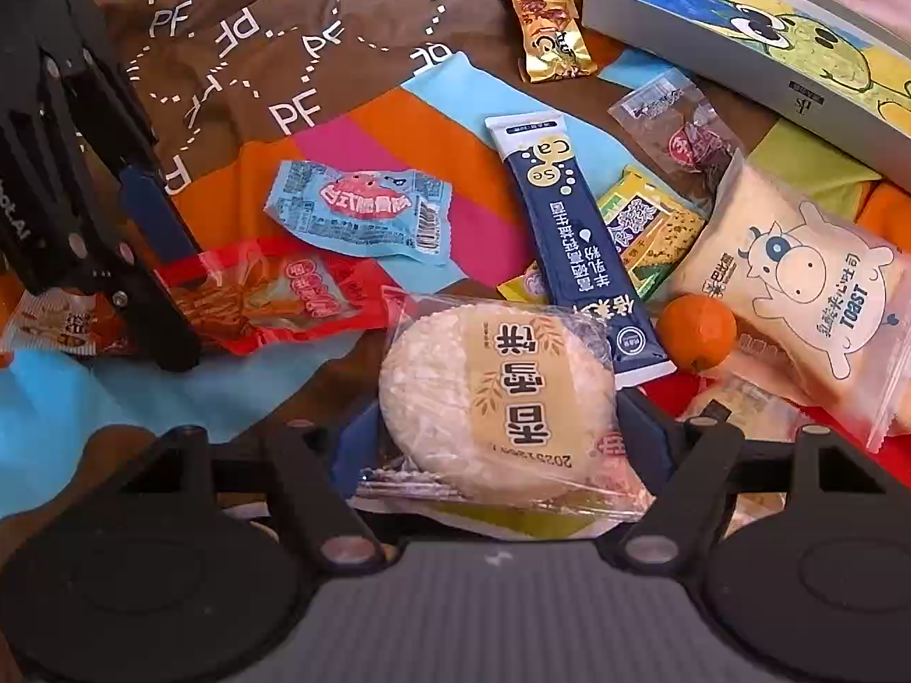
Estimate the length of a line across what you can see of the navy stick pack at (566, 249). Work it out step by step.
True size ≈ 3.6 cm
Opposite edges: (539, 262), (609, 231)
Size in pixels = √((609 − 539)² + (262 − 231)²) = 77 px
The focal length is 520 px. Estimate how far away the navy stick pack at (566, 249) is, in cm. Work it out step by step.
Depth = focal length × true size ÷ size in pixels = 520 × 3.6 ÷ 77 = 24.3 cm
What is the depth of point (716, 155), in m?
0.264
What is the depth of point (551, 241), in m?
0.234
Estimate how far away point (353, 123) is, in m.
0.285
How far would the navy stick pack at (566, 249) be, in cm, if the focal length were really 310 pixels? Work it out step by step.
Depth = focal length × true size ÷ size in pixels = 310 × 3.6 ÷ 77 = 14.5 cm
